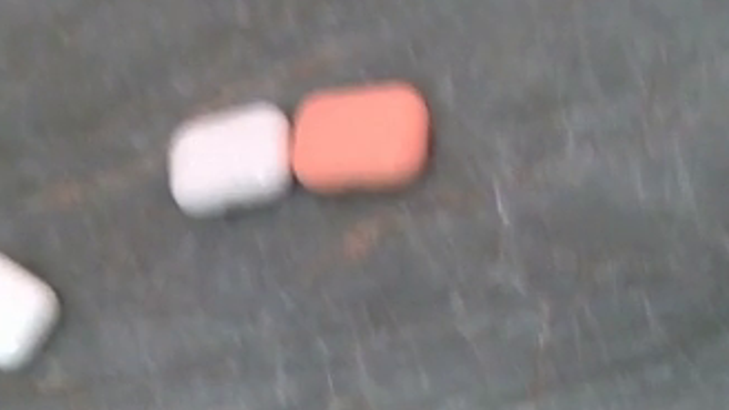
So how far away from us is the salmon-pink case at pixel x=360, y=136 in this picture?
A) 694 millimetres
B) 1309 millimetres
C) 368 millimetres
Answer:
C
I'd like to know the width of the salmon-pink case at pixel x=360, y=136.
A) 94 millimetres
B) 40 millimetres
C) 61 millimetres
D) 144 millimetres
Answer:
C
